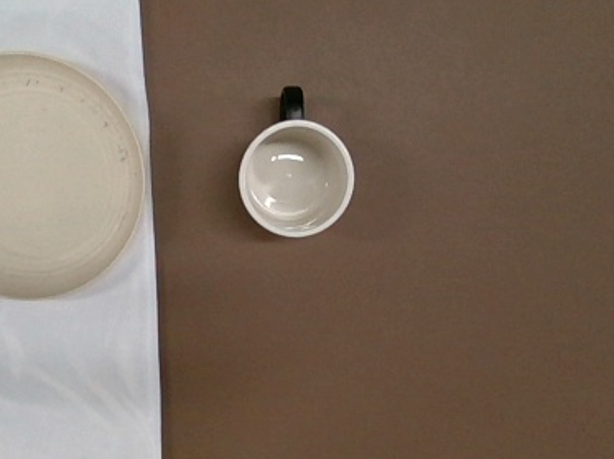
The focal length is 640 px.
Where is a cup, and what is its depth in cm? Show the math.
Position in the image: (295, 173)
Endpoints: (266, 227), (326, 129)
Size in pixels = sqrt((326 - 266)**2 + (227 - 129)**2) = 115 px
True size ~ 10.4 cm
Distance = focal length * true size / size in pixels = 640 * 10.4 / 115 = 57.9 cm
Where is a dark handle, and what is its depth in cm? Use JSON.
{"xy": [292, 102], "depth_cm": 56.7}
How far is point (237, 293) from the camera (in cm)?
63.1
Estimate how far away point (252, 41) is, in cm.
59.1
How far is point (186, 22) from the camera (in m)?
0.589
